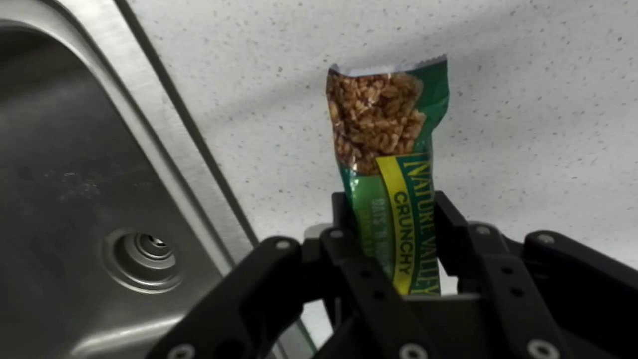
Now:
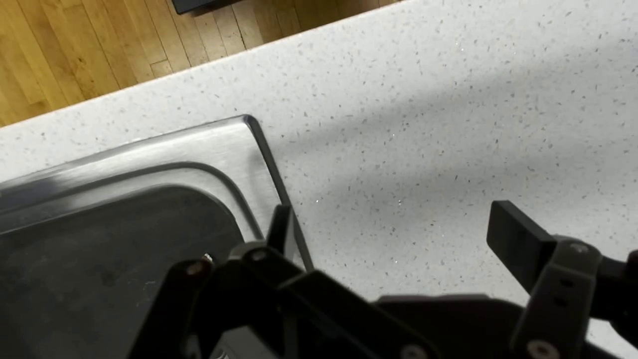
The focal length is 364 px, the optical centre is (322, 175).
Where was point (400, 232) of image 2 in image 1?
[289, 72]
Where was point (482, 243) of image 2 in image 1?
hidden
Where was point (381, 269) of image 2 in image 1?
[273, 122]
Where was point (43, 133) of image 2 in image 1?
out of view
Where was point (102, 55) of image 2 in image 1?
out of view
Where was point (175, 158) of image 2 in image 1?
out of view
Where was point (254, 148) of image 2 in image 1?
out of view
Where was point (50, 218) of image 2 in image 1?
out of view
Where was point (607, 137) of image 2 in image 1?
out of view
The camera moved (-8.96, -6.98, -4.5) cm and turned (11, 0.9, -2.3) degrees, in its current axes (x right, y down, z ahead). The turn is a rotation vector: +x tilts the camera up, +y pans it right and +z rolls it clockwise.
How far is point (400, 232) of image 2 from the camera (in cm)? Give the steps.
Match in image 1: (289, 72)
Lens distortion: small
With the camera's turn undone = (289, 72) rotated by (-11, -0.9, 2.3) degrees = (287, 143)
Parallax in x = 287 − 400 = -113 px
Pixels from centre = 287 − 322 = -35 px
Depth = (focal length × move right − pixels from centre × move ahead) / parallax = (364 × (-8.96) − (-35) × (-4.5)) / (-113) = (-3261.44 − 157.5) / (-113) = -3418.94 / (-113) = 30.3 cm
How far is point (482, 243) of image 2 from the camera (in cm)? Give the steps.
Match in image 1: hidden, so can't triangulate
Depth ≈ 30.4 cm
